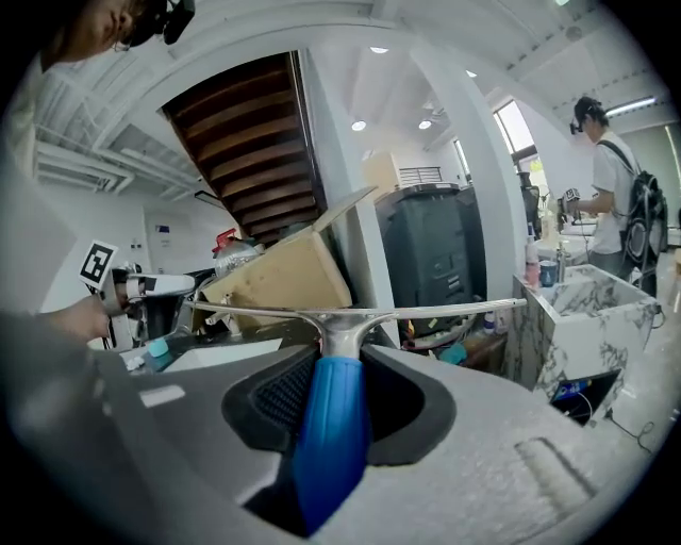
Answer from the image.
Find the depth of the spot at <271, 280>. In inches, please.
Approximately 20.8 inches
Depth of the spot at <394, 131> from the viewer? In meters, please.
Approximately 4.609 meters
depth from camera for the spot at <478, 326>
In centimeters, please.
Approximately 89.5 centimeters
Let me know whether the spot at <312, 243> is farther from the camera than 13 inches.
Yes
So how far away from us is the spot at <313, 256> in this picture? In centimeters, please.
Approximately 51.7 centimeters
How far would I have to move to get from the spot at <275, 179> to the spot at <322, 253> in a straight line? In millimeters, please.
Approximately 1689 millimeters
